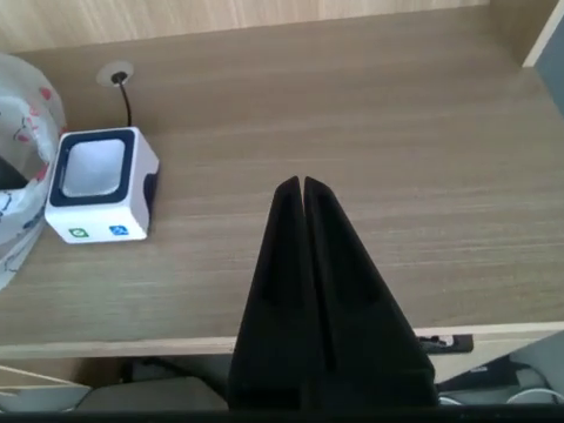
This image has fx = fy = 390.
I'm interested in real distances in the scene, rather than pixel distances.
d(the spot at (103, 119), the spot at (46, 226)): 18 centimeters
camera range to the spot at (46, 226): 44 centimeters
farthest of the spot at (324, 40) and the spot at (434, 113): the spot at (324, 40)
further back: the spot at (103, 119) or the spot at (210, 255): the spot at (103, 119)
point-to-point distance the spot at (451, 178)–the spot at (434, 113): 11 centimeters
depth of the spot at (41, 119): 42 centimeters
Distance (the spot at (41, 119), the spot at (210, 255)): 25 centimeters
the spot at (451, 178) range from camera: 46 centimeters
